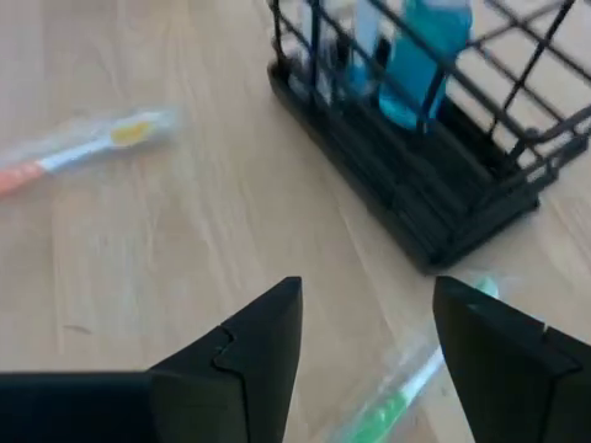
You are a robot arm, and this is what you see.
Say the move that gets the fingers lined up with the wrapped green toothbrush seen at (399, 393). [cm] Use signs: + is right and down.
(+2.0, +7.3)

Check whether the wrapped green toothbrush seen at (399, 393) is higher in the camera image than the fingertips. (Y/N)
N

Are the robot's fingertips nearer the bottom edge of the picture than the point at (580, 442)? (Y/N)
N

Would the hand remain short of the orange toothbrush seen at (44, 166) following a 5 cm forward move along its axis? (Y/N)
Y

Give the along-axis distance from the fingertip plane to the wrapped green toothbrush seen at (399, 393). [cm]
3.8

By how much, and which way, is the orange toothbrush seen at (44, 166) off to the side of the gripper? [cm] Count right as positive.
-16.2

